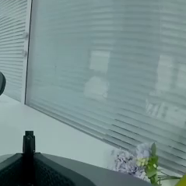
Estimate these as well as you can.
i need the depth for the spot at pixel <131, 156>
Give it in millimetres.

Its depth is about 293 millimetres.

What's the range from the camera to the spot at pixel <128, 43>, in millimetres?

391 millimetres.

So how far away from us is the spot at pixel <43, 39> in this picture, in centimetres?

Roughly 48.4 centimetres from the viewpoint.

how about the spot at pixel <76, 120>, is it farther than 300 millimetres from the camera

Yep.

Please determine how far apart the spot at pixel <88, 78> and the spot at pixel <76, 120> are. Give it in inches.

Straight line: 7.0 inches.

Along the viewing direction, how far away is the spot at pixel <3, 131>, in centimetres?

Close to 30.7 centimetres.

